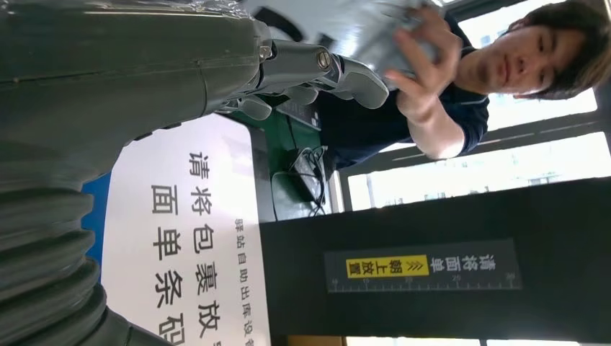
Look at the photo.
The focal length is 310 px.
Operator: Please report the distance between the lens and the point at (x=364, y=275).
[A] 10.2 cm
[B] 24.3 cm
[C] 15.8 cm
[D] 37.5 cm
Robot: [D]
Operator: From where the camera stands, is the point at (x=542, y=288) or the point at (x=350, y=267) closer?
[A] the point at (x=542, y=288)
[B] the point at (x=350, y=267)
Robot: [A]
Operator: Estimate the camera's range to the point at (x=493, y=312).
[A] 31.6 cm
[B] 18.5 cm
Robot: [A]
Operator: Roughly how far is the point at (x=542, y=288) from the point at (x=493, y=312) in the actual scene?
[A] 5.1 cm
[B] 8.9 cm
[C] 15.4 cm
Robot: [A]
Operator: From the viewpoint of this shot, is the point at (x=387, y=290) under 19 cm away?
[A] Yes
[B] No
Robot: [B]
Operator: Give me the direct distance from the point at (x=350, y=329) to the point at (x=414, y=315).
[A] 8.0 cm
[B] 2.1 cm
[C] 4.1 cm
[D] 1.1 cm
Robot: [A]
